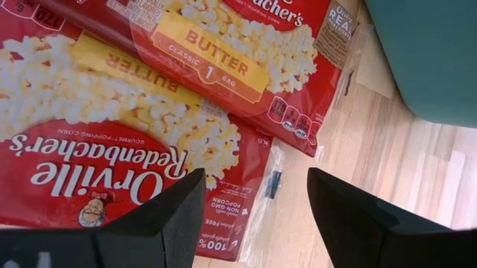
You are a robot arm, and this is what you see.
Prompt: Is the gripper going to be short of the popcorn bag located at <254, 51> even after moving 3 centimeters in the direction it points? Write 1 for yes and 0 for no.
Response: 1

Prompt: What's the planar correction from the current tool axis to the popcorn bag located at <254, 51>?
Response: 0.1 centimeters left and 5.2 centimeters up

